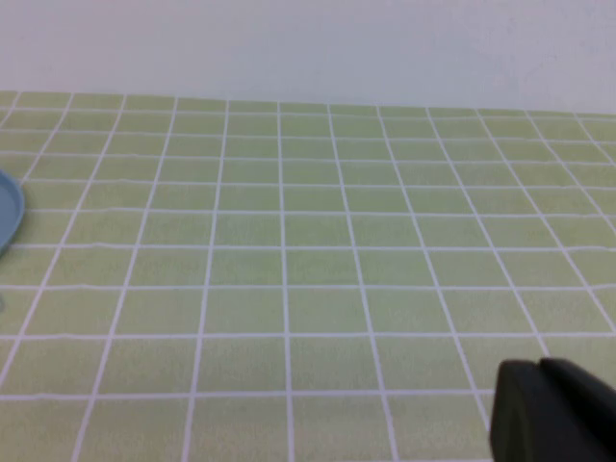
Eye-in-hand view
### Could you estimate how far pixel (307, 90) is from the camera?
59.6 centimeters

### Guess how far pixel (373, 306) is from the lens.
36.8 centimeters

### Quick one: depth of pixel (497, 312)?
37.2 centimeters

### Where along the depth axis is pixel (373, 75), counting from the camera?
58.7 centimeters

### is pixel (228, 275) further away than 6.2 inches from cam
yes

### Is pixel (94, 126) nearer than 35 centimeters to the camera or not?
no

